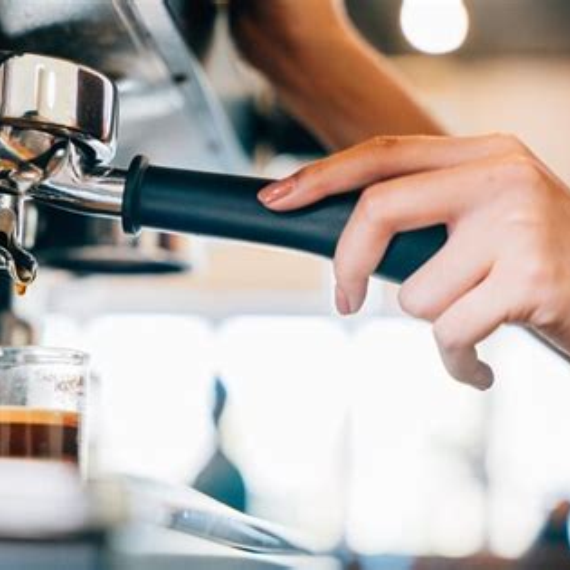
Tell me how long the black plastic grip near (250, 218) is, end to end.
119 millimeters

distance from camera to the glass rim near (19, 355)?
806 millimeters

